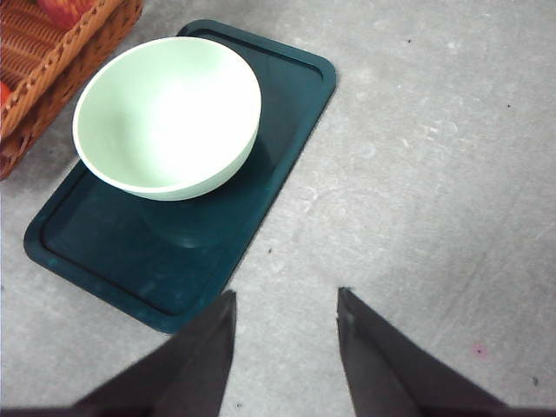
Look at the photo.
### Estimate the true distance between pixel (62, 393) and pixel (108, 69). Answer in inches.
Estimated: 9.1 inches.

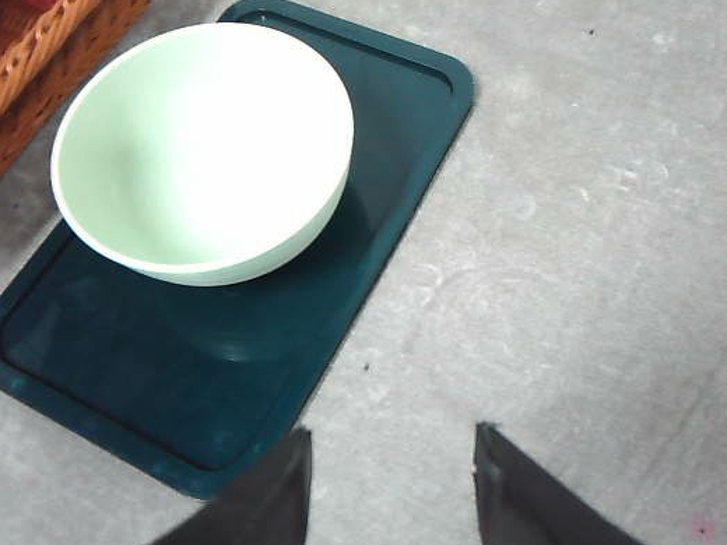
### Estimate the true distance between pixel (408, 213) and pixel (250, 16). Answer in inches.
Estimated: 6.7 inches.

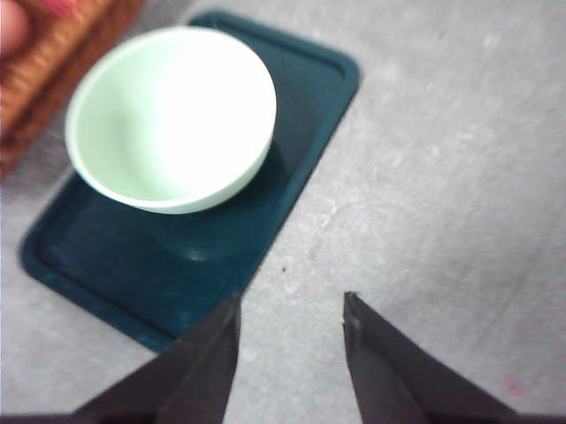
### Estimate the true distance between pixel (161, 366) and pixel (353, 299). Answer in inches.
Estimated: 2.3 inches.

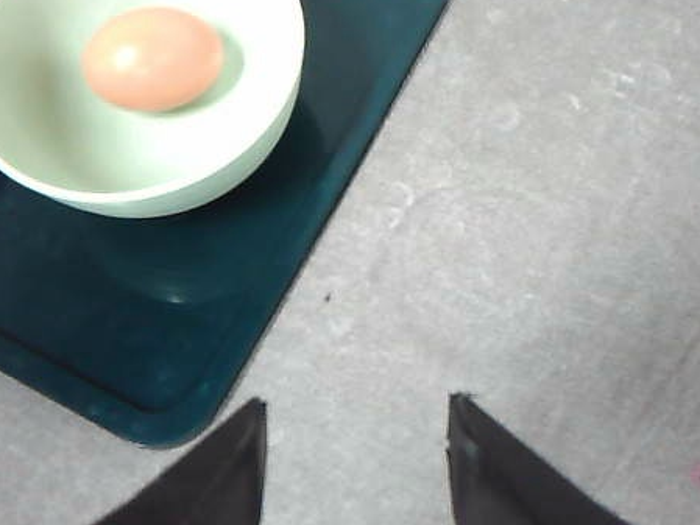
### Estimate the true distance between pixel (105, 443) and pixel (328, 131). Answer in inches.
Estimated: 6.4 inches.

